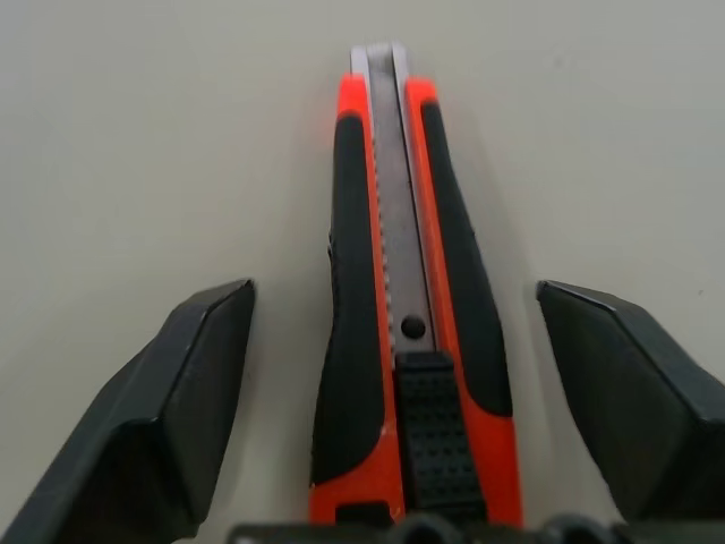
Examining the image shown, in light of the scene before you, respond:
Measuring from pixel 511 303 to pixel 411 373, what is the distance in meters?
0.042

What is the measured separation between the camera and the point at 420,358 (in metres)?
0.081

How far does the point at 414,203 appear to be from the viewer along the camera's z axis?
10.5 centimetres

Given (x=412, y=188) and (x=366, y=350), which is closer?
(x=366, y=350)

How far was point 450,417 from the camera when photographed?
0.075 meters

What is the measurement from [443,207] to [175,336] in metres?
0.061

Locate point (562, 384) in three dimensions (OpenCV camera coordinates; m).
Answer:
(0.042, 0.023, 0.093)

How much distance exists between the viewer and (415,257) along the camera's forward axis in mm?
98

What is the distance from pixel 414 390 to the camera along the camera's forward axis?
0.255 ft

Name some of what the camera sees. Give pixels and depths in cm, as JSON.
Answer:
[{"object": "knife", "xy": [403, 328], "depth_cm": 9.1}]

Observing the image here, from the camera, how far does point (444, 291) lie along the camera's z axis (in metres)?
0.089

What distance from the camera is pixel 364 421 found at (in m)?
0.076

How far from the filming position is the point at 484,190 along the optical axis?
125mm

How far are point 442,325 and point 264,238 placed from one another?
0.166 ft

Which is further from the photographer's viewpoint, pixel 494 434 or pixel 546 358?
pixel 546 358

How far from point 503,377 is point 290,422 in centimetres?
4.3

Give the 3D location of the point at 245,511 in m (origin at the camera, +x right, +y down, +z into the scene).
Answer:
(-0.022, 0.044, 0.083)
